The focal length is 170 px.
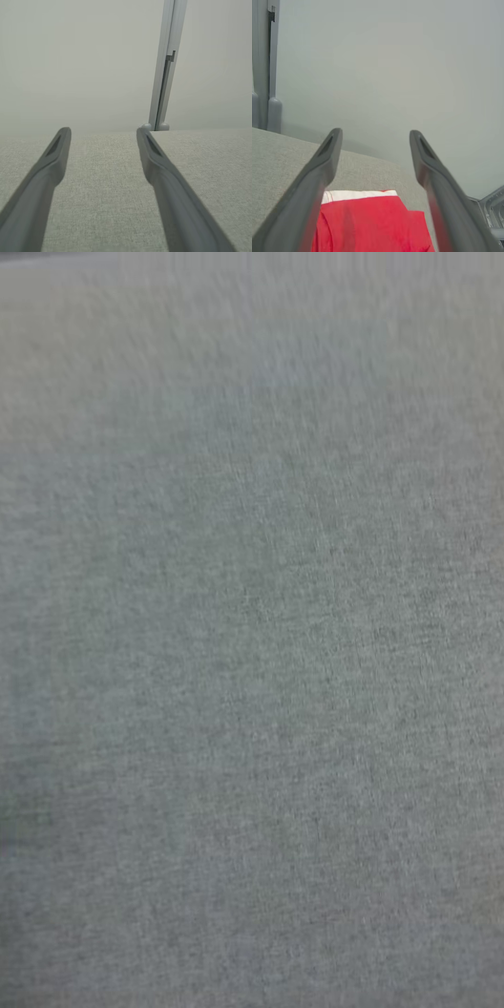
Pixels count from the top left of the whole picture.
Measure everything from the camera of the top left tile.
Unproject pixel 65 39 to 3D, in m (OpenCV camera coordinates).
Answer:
(-0.187, -0.268, 0.503)

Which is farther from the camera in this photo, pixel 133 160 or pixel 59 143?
pixel 133 160

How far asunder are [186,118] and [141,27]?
15.17 inches

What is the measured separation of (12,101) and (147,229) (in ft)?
2.00

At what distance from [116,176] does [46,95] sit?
467 millimetres

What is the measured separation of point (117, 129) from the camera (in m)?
0.68

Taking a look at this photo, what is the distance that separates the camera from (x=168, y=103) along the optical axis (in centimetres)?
66.7

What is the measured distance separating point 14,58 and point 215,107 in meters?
0.75

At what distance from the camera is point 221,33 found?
0.57 metres

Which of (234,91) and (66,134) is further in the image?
(234,91)

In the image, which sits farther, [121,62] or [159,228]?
[121,62]

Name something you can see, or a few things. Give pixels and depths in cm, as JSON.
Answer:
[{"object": "grey upright post", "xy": [164, 66], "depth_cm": 60.9}]

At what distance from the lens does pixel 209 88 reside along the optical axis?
26.01 inches

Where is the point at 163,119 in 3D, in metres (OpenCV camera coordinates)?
(0.149, -0.028, 0.698)

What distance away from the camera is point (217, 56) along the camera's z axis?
0.61 meters

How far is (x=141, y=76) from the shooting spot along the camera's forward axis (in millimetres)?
597

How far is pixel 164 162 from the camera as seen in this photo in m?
0.08

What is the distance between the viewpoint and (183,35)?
0.56 m
